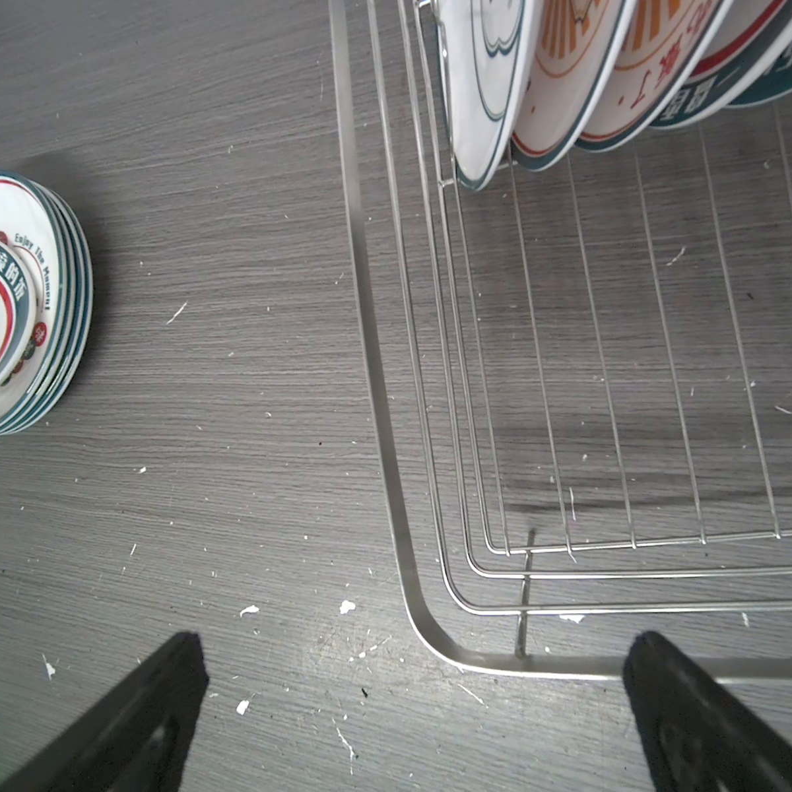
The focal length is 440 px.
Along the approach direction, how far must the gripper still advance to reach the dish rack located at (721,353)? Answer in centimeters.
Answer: Looking down the gripper's axis, the fingertips are behind the dish rack by 15.0 centimetres.
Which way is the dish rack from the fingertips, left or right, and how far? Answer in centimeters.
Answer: In the left-right direction, the dish rack is displaced from the claw by 15.9 centimetres right.
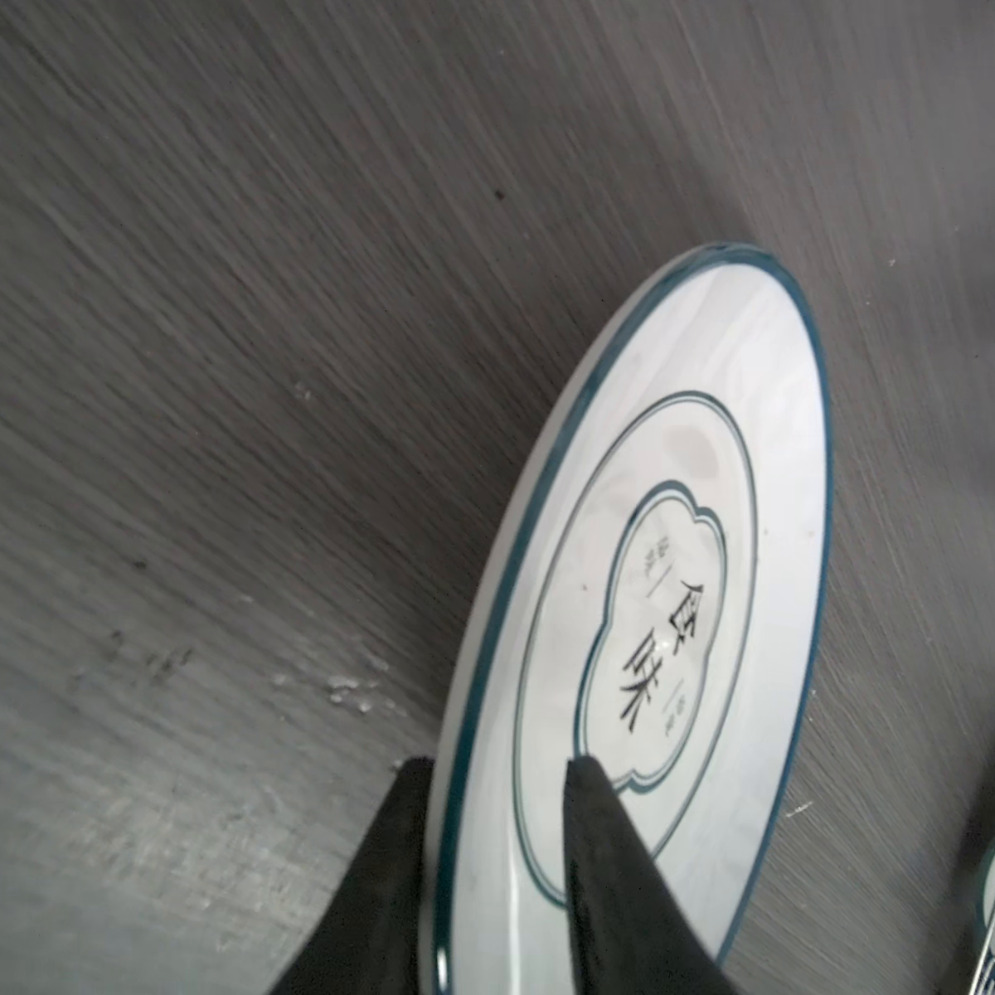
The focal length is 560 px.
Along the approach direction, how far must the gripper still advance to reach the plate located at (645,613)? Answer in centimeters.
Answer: Looking down the gripper's axis, the fingertips are behind the plate located at (645,613) by 6.7 centimetres.
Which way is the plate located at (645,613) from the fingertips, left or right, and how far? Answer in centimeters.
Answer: In the left-right direction, the plate located at (645,613) is displaced from the claw by 4.5 centimetres right.
